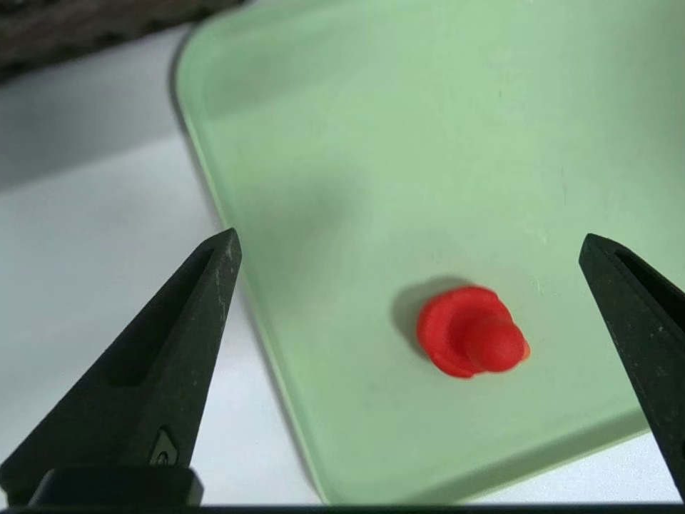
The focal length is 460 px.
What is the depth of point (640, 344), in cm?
9.5
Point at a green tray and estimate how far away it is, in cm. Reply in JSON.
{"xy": [432, 134], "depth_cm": 24.0}
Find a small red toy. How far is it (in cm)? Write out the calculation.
Location: (470, 336)
Edges: (443, 293), (490, 371)
Apparent size = √((490 − 443)² + (371 − 293)²) = 91 px
True size ≈ 4.2 cm
Distance = focal length × true size ÷ apparent size = 460 × 4.2 ÷ 91 = 21.2 cm
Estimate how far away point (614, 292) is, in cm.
10.5
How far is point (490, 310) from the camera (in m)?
0.223
